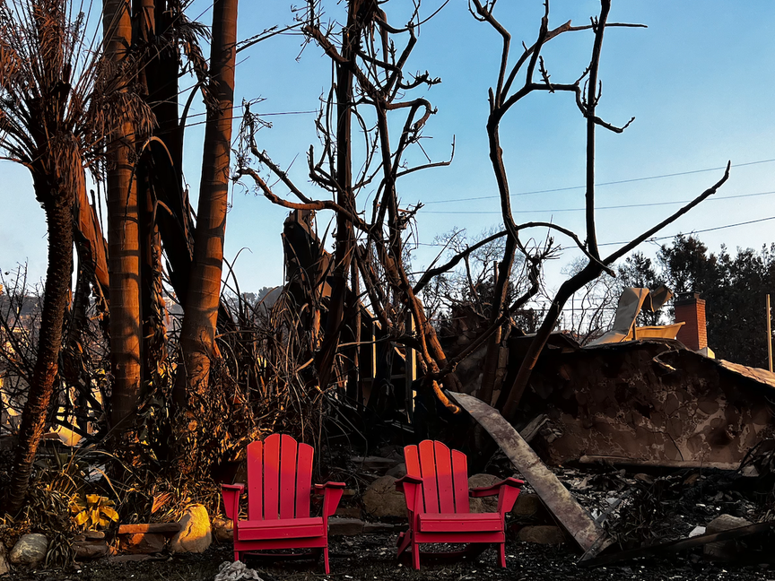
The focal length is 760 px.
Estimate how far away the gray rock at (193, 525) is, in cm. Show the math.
Edges: (192, 504), (191, 553)
True size ≈ 31.8 cm
Size in the image = √((192 - 191)² + (553 - 504)²) = 49 px
Depth = focal length · true size / size in the image = 760 · 31.8 / 49 = 493.2 cm
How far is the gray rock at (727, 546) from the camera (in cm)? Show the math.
Edges: (706, 525), (750, 525)
True size ≈ 25.8 cm
Size in the image = 750 - 706 = 44 px
Depth = focal length · true size / size in the image = 760 · 25.8 / 44 = 445.6 cm
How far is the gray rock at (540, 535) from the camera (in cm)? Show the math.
Edges: (516, 535), (564, 535)
True size ≈ 33.1 cm
Size in the image = 564 - 516 = 48 px
Depth = focal length · true size / size in the image = 760 · 33.1 / 48 = 524.1 cm
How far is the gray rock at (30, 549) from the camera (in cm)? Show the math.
Edges: (10, 551), (47, 551)
True size ≈ 21.9 cm
Size in the image = 47 - 10 = 37 px
Depth = focal length · true size / size in the image = 760 · 21.9 / 37 = 449.8 cm
